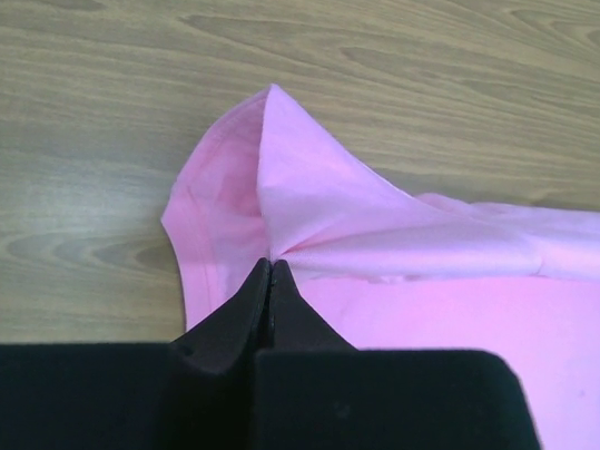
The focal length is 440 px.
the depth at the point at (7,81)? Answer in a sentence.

The photo places the point at (7,81) at a depth of 265 millimetres.

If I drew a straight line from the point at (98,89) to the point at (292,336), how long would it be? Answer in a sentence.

The point at (292,336) lies at a distance from the point at (98,89) of about 263 millimetres.

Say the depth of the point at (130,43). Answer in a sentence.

The camera's distance to the point at (130,43) comes out to 288 millimetres.

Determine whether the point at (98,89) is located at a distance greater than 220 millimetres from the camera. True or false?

True.

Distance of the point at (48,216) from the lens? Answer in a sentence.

From the viewpoint of this photo, the point at (48,216) is 272 millimetres away.

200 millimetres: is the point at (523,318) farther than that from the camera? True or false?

True.

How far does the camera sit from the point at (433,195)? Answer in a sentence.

Looking through the camera, the point at (433,195) is about 358 millimetres away.

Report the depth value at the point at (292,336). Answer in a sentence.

Measured from the camera, the point at (292,336) is 82 millimetres away.

